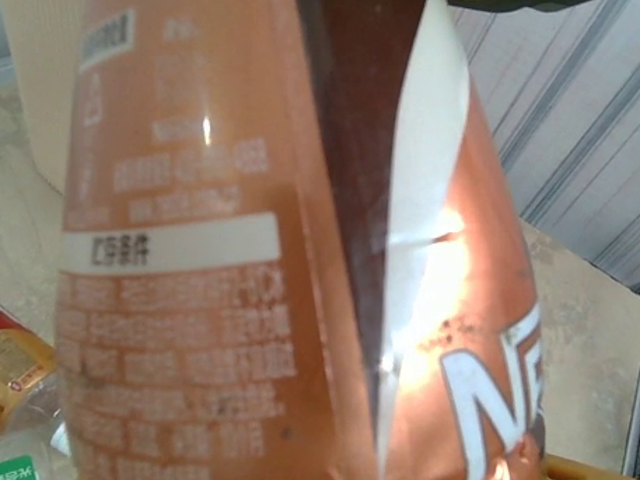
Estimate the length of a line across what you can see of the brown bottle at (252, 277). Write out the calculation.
Physical size ≈ 4.8 cm
Edge pixels: (60, 277), (531, 277)
Size in pixels = 531 − 60 = 471 px
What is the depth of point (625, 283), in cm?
75.0
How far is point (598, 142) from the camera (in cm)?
66.7
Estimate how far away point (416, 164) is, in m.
0.050
